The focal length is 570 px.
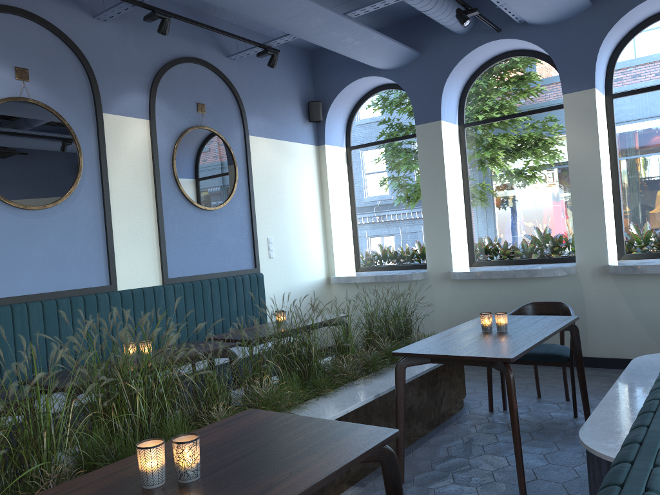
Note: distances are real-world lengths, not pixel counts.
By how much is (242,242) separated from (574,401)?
11.7 feet

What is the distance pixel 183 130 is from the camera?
220 inches

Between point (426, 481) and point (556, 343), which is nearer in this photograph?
point (426, 481)

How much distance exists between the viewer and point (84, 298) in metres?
4.58

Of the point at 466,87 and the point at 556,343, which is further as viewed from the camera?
the point at 466,87

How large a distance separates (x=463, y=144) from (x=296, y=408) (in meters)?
4.46

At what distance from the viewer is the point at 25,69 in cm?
438

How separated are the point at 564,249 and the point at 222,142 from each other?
3819 millimetres

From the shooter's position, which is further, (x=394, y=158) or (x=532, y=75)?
(x=394, y=158)

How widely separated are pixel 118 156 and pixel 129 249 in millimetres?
822

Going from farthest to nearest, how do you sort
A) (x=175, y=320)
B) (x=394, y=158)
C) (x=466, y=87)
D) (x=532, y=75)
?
(x=394, y=158), (x=466, y=87), (x=532, y=75), (x=175, y=320)

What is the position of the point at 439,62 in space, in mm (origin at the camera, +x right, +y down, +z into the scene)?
(1219, -2048, 6340)

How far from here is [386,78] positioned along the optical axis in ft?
22.2

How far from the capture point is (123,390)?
2.63 m

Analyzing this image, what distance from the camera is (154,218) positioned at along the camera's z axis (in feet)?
17.3

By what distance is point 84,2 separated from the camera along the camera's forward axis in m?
4.83

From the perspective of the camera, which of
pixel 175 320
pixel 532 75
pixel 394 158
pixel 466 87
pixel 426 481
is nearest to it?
pixel 426 481

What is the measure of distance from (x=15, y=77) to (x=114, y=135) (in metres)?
0.88

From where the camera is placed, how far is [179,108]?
5.57 meters

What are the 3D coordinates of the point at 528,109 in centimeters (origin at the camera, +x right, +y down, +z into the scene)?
(218, -152, 629)

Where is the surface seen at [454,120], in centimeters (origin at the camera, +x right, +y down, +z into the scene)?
(145, -148, 666)

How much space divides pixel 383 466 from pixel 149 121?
14.1 ft

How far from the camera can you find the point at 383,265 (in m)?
7.48
